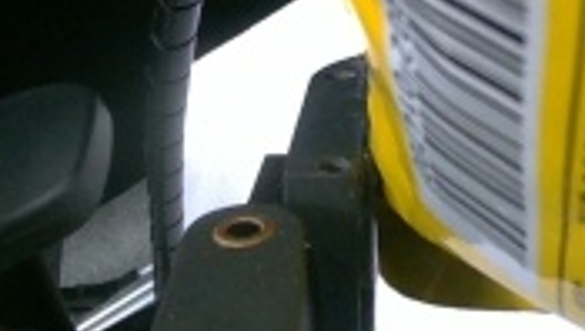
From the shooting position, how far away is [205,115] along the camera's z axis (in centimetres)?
37.3

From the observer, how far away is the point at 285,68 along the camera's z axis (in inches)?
14.39

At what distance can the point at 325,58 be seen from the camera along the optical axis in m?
0.354

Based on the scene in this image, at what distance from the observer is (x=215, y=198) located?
0.332 meters

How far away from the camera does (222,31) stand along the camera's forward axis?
0.410 metres

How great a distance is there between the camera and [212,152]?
354 mm

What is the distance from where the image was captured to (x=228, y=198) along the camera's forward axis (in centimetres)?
32.8

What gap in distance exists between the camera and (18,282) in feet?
1.025

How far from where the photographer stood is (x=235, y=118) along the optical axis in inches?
14.19
